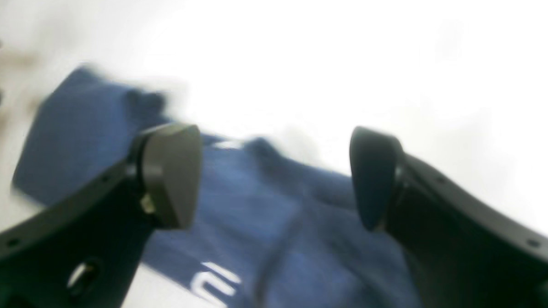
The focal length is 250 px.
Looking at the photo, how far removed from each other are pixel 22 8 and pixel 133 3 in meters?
0.24

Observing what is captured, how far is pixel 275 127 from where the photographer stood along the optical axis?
0.840 feet

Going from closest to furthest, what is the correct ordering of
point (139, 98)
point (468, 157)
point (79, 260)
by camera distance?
point (79, 260), point (468, 157), point (139, 98)

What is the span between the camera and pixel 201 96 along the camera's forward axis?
0.939 ft

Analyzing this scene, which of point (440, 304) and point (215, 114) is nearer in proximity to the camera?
point (440, 304)

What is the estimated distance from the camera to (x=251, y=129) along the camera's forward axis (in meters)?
0.26

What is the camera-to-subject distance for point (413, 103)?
0.747 feet

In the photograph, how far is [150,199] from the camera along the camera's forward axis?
7.5cm

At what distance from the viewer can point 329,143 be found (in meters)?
0.24

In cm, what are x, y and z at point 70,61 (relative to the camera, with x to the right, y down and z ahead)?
(-29.0, -13.2, 35.5)

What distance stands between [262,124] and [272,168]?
4.7cm

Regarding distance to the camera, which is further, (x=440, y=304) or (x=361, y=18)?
(x=361, y=18)

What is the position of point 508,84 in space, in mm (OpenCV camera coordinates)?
(196, -58, 207)

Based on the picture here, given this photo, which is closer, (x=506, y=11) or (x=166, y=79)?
(x=506, y=11)

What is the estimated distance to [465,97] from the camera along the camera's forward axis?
0.21m

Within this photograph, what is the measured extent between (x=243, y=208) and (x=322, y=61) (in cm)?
16.9

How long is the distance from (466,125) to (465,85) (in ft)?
0.12

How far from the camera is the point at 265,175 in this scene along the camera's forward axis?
0.823 feet

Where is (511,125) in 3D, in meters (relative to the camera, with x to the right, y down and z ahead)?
(0.193, -0.023, 0.202)

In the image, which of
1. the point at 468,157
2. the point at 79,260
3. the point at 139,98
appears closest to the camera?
the point at 79,260

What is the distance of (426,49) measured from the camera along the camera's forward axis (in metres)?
0.23

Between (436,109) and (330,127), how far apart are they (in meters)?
0.09

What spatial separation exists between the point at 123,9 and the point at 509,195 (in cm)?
48.3
